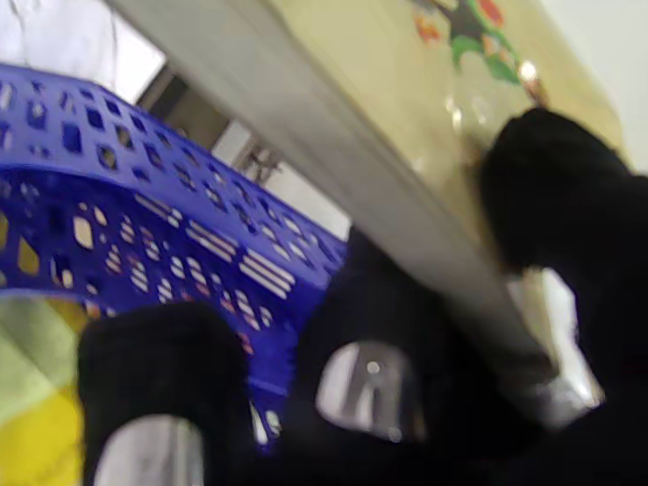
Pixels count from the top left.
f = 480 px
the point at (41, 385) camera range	0.275m
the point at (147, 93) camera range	0.464m
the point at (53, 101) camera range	0.296m
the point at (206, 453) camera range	0.073m
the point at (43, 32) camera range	0.338m
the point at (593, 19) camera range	0.526m
